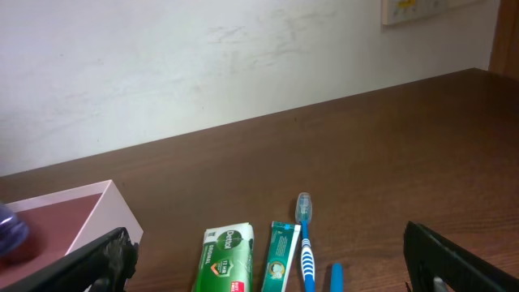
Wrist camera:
measured fingertip distance to the green Dettol pack:
18.2 cm
jaw tips to the green toothpaste tube at pixel (284,238) forward along the tool axis:
15.0 cm
the toothbrush at pixel (303,208) horizontal side vs hand:
right
axial distance tip to the toothbrush at pixel (303,208):
18.1 cm
gripper lateral delta to the green toothpaste tube at pixel (284,238):
right: 2.9 cm
